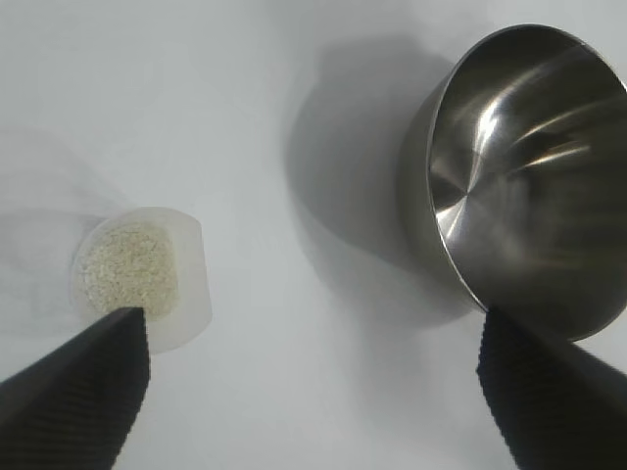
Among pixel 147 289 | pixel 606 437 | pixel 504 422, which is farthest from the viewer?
pixel 147 289

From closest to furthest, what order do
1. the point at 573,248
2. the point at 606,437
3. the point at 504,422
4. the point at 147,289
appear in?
the point at 606,437 < the point at 504,422 < the point at 147,289 < the point at 573,248

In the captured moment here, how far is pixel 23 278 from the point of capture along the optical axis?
0.290 meters

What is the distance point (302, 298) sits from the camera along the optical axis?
0.358 metres

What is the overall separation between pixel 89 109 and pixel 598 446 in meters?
0.316

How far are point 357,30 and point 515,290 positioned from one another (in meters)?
0.233

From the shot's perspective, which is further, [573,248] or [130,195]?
[573,248]

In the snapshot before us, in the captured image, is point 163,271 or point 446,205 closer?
point 163,271

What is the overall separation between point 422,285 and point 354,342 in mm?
74

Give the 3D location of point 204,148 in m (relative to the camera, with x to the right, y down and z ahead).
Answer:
(-0.077, -0.049, 0.340)

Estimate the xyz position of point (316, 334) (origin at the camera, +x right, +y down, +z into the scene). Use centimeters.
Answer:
(-0.2, 8.0, 36.0)

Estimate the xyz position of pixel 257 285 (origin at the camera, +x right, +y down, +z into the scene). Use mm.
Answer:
(-43, 43, 345)

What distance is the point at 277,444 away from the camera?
342mm

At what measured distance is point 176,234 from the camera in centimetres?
32.4

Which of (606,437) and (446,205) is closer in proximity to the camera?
(606,437)

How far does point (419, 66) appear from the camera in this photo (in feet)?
1.394

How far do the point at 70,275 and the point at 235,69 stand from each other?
0.571ft

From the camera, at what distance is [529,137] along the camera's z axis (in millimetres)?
395

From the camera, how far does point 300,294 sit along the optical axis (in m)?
0.357

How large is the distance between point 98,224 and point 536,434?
278 mm

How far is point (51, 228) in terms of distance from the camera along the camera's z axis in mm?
299

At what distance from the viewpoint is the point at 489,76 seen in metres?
0.361
